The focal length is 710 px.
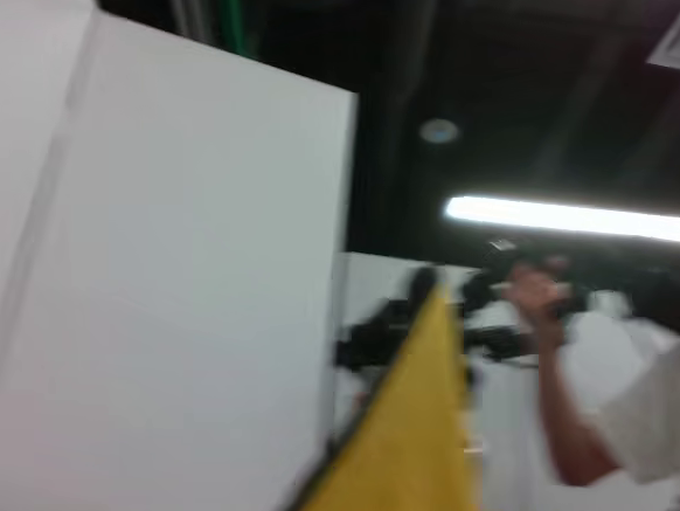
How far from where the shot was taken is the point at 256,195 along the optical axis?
0.94 m

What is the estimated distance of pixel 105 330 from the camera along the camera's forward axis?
841 millimetres

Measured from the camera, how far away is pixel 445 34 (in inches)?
106.31

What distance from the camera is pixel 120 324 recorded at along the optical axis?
2.782 feet

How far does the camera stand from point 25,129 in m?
0.84

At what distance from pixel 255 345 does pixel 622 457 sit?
539 millimetres

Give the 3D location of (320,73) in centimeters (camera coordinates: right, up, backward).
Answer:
(-7.5, 70.5, -276.3)

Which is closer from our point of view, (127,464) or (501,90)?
(127,464)

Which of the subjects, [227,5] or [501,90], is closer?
[227,5]

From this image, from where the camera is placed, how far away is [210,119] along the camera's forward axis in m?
0.97

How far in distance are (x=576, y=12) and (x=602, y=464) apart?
78.00 inches

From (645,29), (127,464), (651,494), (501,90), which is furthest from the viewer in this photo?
(501,90)

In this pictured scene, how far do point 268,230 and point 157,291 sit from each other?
0.16 metres

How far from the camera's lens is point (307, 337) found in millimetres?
898

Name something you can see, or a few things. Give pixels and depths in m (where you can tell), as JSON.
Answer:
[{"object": "person", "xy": [637, 414], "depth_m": 1.006}, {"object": "white partition panel", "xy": [182, 309], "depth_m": 0.871}, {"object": "dark mechanism", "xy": [386, 332]}]

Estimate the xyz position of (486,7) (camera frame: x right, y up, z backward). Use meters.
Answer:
(0.522, 0.885, -2.583)

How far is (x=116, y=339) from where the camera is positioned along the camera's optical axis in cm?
84.0

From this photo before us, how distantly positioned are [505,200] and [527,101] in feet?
1.70
